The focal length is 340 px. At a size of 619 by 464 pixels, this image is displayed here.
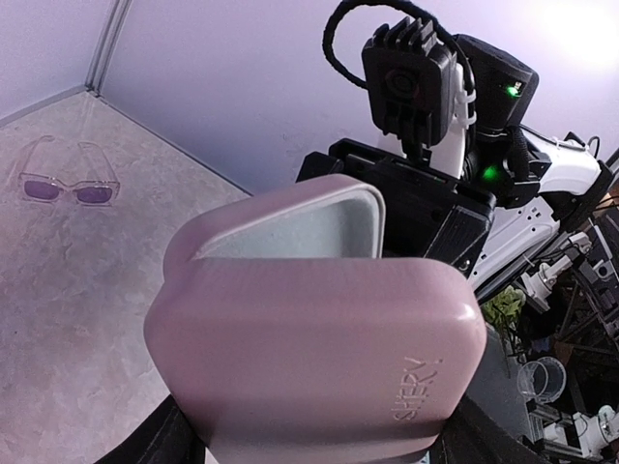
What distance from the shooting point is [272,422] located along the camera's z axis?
0.222 feet

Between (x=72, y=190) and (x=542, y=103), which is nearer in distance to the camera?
(x=72, y=190)

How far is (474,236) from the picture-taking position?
0.136m

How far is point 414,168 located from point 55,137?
549 mm

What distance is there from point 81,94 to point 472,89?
0.701m

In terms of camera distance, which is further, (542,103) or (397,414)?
(542,103)

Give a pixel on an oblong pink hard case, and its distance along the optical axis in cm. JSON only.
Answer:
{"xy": [319, 359], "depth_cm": 5.7}

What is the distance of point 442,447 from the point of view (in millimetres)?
78

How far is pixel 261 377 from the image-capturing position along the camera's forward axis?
60mm

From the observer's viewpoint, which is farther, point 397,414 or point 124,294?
point 124,294

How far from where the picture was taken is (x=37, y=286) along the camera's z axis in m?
0.287

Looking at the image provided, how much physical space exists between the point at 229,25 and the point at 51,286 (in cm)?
51.5

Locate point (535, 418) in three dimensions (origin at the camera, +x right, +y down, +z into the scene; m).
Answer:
(0.552, 0.455, 0.625)

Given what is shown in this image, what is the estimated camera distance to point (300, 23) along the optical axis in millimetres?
518

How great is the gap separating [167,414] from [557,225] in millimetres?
519

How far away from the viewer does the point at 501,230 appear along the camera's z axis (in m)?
0.445

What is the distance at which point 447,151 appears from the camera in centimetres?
16.5

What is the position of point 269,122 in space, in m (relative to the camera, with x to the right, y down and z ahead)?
(-0.079, -0.212, 0.631)
